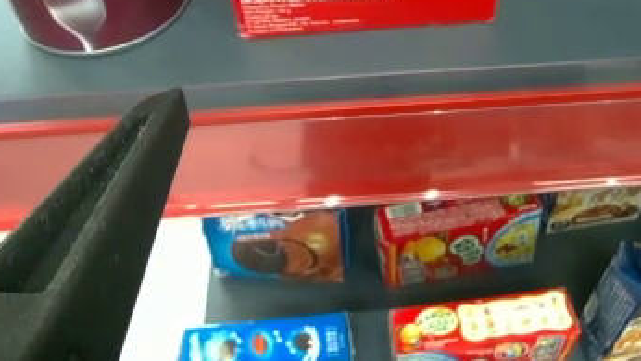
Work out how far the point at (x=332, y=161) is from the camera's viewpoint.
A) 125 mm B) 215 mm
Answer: B
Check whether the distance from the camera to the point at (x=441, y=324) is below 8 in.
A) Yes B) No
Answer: B
